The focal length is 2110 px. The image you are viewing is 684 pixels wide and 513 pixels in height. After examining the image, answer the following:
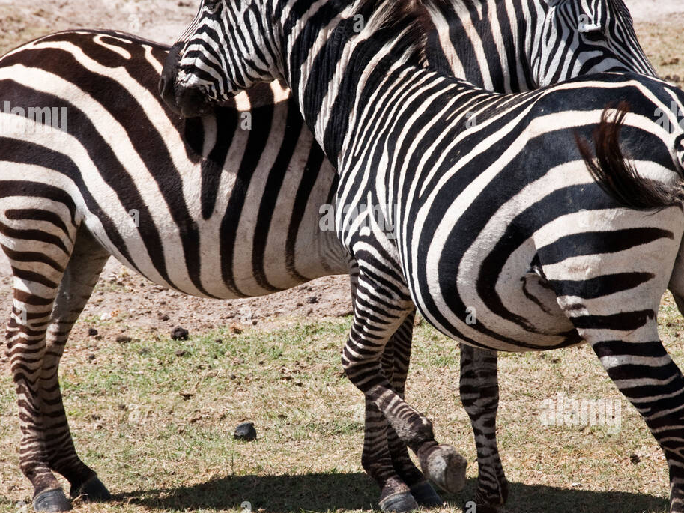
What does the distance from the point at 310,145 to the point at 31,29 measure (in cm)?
2183

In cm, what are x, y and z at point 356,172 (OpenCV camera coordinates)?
(7, -40, 1008)

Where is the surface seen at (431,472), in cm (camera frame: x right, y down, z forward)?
(39, 94, 919)

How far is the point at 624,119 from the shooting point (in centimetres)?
803

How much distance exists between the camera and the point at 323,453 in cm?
1310

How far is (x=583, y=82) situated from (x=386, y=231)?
1487 millimetres

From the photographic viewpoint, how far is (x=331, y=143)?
1075cm

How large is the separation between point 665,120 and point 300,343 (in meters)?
8.36

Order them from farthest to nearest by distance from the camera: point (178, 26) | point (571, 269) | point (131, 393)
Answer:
point (178, 26), point (131, 393), point (571, 269)

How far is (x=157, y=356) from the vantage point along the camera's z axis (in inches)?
634

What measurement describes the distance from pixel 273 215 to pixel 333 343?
188 inches

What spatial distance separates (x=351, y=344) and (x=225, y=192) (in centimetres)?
159

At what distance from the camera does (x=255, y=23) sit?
435 inches

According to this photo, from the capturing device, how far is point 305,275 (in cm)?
1189

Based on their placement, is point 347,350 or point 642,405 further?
point 347,350

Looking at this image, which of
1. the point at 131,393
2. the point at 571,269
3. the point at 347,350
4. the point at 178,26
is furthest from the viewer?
the point at 178,26

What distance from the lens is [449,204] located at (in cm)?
867

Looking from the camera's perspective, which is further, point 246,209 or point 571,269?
point 246,209

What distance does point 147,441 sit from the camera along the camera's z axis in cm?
1367

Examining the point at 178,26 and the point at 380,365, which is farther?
the point at 178,26

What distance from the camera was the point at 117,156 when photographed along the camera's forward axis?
11698 millimetres

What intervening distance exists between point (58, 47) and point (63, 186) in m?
1.04

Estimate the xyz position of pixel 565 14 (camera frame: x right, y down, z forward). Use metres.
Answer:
(1.22, -1.33, 11.54)
